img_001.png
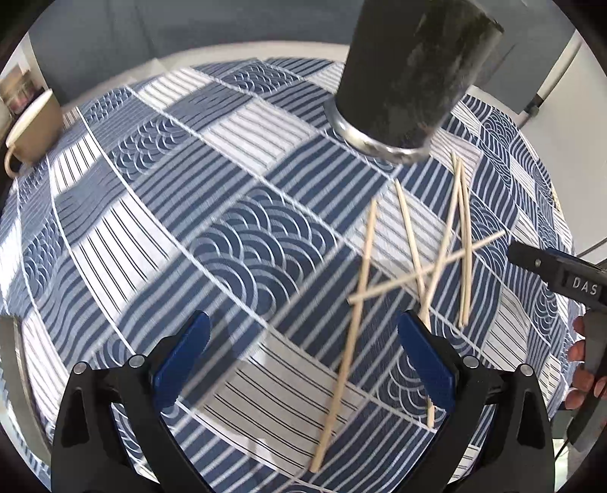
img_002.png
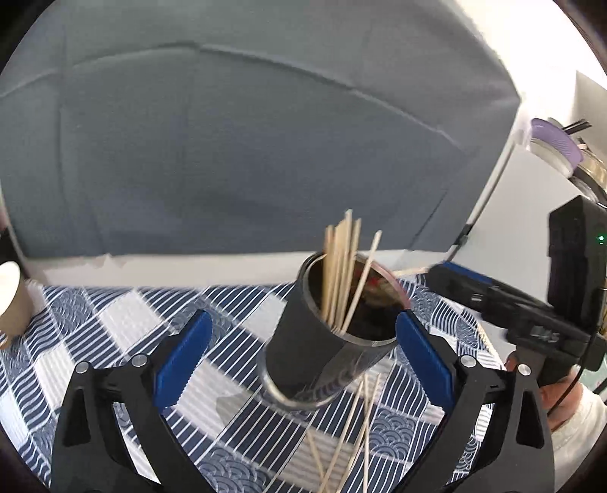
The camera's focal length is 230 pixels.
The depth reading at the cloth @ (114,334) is 8.2 in.
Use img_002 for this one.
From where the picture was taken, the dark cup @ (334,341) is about 6.0 in away.
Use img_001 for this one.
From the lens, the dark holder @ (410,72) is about 4.7 in away.
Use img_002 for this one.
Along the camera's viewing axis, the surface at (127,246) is 11.6 in out.
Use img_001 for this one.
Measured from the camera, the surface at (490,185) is 8.2 in away.
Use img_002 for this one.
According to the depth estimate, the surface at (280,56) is 8.1 in from the camera.
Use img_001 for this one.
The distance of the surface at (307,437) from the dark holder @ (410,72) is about 9.9 in.
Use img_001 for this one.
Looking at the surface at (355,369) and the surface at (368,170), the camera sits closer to the surface at (355,369).
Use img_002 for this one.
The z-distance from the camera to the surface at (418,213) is 19.8 in.
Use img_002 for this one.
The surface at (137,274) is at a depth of 12.3 in.
